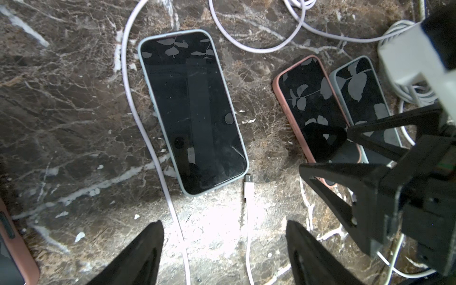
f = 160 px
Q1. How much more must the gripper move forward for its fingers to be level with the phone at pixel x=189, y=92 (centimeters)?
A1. 10.2 cm

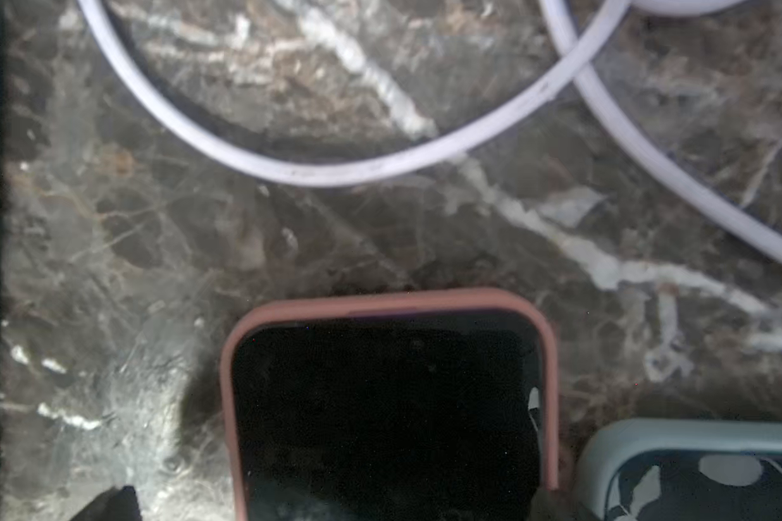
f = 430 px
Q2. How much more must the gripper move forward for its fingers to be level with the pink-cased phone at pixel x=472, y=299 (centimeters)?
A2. 1.9 cm

